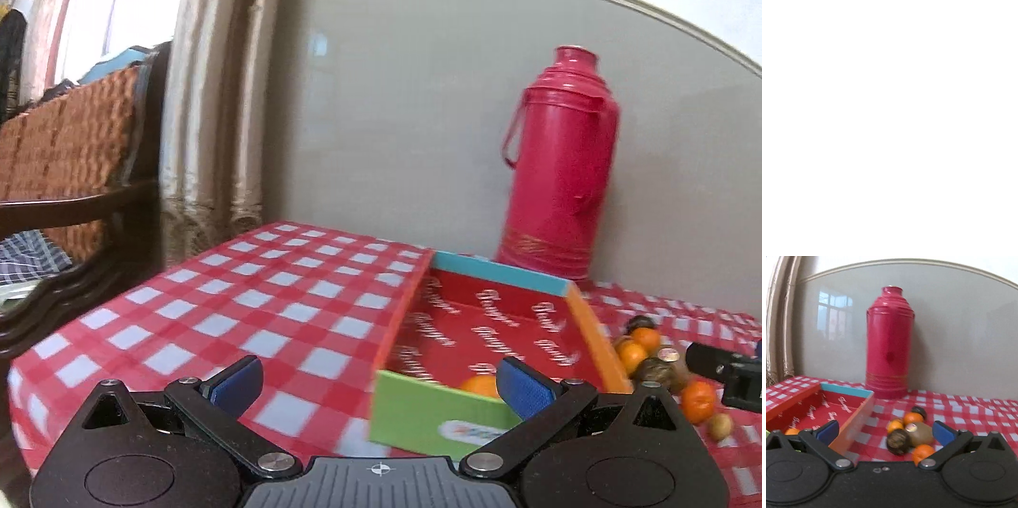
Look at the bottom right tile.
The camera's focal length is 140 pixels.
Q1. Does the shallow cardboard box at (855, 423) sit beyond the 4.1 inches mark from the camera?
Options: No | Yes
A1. Yes

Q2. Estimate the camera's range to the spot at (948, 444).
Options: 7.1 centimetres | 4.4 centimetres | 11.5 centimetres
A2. 7.1 centimetres

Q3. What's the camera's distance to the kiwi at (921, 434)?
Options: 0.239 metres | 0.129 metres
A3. 0.239 metres

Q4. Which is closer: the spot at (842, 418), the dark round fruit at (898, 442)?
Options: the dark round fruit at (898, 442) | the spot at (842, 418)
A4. the dark round fruit at (898, 442)

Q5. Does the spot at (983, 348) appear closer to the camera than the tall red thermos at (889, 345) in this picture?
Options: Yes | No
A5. No

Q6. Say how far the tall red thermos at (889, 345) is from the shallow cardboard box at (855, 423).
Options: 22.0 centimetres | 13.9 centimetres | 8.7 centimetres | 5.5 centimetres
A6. 22.0 centimetres

